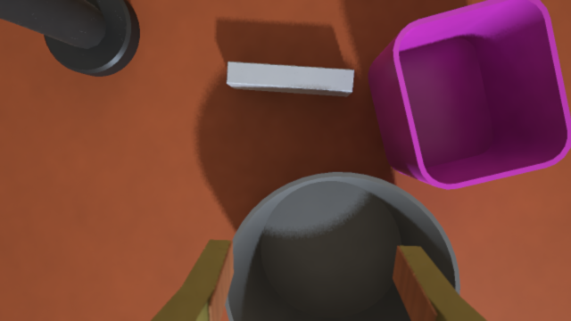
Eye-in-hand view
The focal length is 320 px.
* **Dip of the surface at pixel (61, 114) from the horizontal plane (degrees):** 0
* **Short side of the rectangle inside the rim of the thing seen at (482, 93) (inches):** 3.9
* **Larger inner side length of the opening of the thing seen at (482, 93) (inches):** 4.5
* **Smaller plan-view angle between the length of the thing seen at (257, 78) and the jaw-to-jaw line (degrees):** 3
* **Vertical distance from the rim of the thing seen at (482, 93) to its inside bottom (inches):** 3.5
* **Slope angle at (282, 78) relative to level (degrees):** 0
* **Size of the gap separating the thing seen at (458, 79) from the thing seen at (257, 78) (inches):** 0.7
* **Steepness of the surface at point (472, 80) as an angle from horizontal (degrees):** 0
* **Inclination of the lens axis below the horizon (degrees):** 85
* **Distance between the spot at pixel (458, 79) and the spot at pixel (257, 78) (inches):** 7.6
